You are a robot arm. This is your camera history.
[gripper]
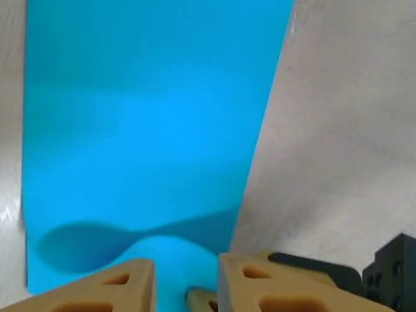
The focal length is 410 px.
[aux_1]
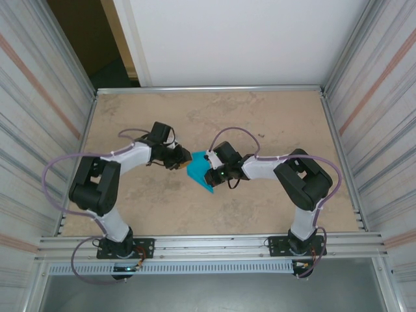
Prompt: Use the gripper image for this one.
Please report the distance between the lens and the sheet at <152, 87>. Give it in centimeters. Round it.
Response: 13

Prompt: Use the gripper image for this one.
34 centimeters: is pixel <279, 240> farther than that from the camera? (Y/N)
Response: N

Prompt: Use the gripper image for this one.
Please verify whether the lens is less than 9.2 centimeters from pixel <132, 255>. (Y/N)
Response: N

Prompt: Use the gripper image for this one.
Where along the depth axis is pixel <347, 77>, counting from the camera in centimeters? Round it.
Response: 22

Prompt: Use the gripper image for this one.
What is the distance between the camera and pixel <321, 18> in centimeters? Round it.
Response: 18

